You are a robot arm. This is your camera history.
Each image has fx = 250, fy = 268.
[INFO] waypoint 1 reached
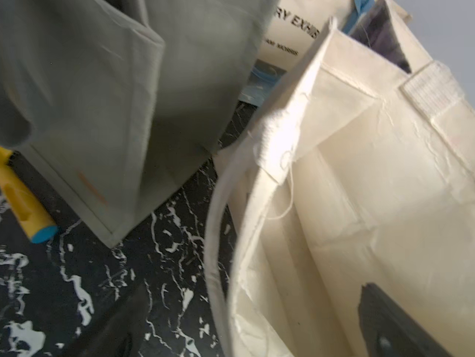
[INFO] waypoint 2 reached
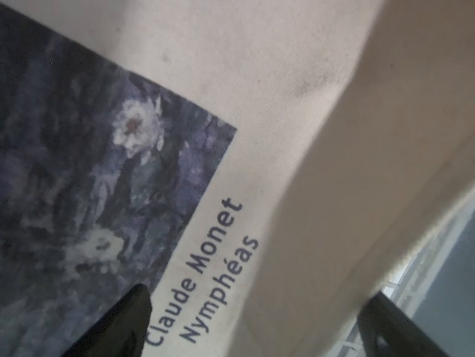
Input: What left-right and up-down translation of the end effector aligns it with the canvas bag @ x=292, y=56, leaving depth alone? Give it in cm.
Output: 1.6 right, then 7.6 up
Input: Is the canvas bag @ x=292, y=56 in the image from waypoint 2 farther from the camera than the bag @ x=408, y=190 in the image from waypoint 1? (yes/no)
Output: No
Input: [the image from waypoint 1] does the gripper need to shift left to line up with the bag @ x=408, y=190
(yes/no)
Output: No
